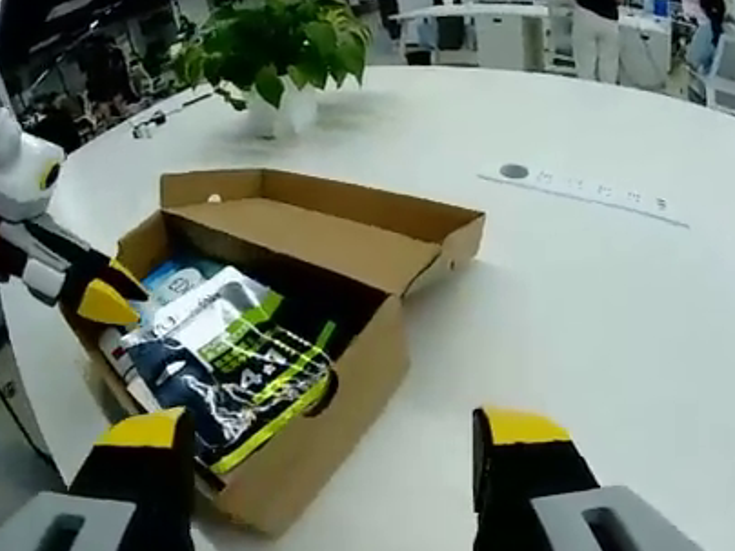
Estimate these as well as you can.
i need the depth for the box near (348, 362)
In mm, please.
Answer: Approximately 198 mm
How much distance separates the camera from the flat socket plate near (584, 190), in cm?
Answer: Approximately 42.6 cm
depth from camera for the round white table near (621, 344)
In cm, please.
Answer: Approximately 26.3 cm
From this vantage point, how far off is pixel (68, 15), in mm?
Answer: Approximately 3523 mm
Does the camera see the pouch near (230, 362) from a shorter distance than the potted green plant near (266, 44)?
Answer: Yes
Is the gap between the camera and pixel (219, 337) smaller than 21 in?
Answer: Yes
